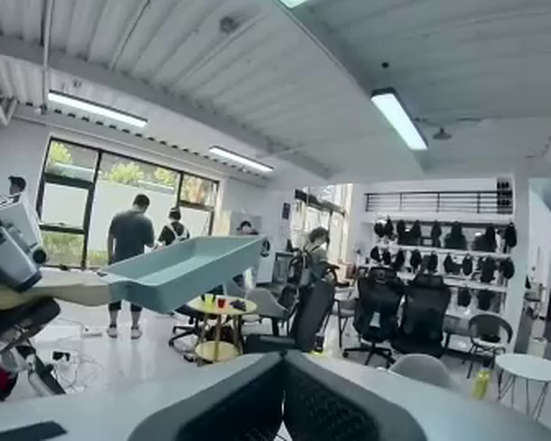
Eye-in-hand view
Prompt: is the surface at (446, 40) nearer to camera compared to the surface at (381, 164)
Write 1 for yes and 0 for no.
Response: 1

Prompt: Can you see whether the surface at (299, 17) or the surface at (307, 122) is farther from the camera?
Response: the surface at (307, 122)

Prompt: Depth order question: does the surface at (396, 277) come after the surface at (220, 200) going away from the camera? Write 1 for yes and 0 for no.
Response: 0

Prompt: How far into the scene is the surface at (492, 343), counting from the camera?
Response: 2.01 m

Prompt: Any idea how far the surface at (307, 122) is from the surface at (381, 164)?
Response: 1.82 m

